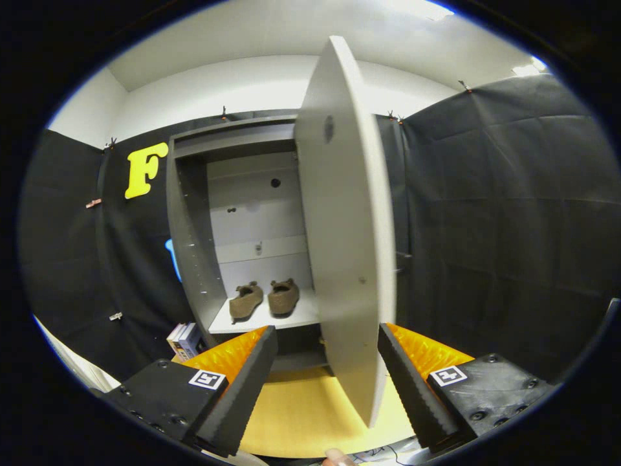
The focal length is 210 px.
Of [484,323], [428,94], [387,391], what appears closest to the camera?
[387,391]

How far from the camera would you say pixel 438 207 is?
85.7 cm

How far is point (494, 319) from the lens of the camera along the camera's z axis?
21.98 inches

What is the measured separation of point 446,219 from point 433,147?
39.8 centimetres

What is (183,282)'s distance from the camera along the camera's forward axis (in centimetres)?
43.7

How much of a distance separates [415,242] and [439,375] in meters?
1.07

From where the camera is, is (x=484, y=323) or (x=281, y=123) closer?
(x=281, y=123)

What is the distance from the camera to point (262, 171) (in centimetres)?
72.0

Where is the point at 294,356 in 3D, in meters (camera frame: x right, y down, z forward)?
(-0.061, 0.463, 0.587)

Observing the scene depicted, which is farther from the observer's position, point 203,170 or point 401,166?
point 401,166

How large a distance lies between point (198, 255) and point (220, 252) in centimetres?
17.0

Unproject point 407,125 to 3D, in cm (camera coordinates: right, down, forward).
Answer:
(51.3, -68.5, 92.9)

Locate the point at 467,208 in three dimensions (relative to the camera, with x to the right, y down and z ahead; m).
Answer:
(0.647, -0.128, 0.703)

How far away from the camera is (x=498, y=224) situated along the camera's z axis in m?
0.56

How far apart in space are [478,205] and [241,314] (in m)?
0.95

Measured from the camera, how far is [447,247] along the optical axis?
2.725 ft

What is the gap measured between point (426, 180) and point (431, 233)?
0.30 meters

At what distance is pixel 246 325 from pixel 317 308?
21.2 centimetres

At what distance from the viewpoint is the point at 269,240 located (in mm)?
743

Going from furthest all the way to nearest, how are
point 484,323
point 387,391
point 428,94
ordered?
1. point 428,94
2. point 484,323
3. point 387,391

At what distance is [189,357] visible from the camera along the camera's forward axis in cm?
53.3

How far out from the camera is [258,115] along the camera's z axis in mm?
852

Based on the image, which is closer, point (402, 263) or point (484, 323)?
point (484, 323)
